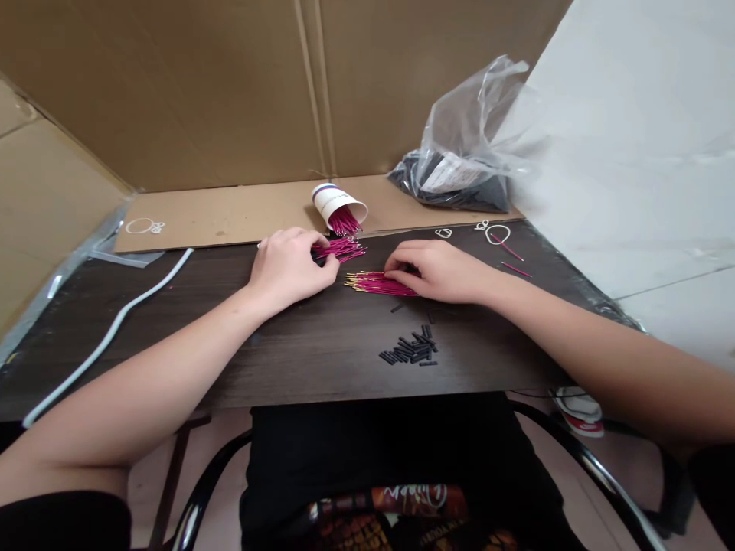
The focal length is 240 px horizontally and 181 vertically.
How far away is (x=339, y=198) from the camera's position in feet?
1.207

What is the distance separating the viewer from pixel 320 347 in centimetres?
29.5

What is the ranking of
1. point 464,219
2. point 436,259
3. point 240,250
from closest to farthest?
point 436,259 < point 240,250 < point 464,219

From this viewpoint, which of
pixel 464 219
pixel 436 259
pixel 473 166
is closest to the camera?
pixel 436 259

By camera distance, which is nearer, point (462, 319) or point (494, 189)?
point (462, 319)

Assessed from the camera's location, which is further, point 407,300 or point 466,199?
point 466,199

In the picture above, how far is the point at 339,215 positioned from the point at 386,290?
186 millimetres

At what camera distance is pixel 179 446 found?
722 millimetres

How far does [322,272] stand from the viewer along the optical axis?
1.013ft

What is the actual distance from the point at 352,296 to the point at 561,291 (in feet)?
0.976

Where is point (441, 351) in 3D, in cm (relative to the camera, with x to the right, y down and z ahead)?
(8.8, 12.0, 29.6)

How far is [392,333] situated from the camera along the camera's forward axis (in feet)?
1.012

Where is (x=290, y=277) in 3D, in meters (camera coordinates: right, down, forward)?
(-0.087, 0.004, 0.270)

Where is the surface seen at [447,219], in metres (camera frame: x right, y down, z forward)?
(0.141, -0.131, 0.447)

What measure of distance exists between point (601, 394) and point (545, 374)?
46 mm

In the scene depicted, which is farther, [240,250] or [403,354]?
[240,250]

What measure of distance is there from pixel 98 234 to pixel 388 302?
1.782ft

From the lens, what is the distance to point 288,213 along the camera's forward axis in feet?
1.424

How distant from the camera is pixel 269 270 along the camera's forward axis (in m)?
0.273

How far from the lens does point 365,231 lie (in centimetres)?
41.5

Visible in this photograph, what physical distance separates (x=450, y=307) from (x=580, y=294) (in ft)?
0.624

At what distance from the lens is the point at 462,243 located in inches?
16.65

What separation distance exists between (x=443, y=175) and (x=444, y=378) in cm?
35.8
